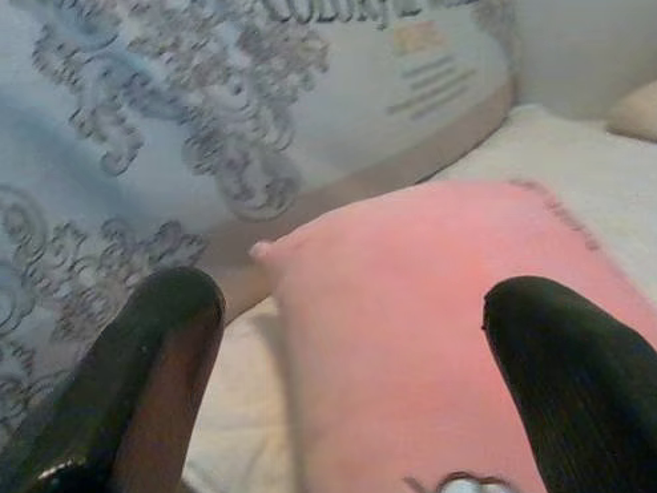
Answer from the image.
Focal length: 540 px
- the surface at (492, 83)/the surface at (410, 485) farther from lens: the surface at (492, 83)
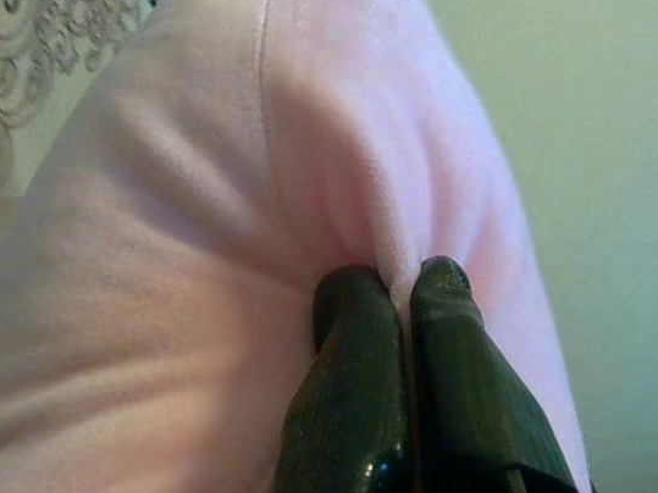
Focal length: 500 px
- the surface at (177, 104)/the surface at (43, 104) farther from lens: the surface at (43, 104)
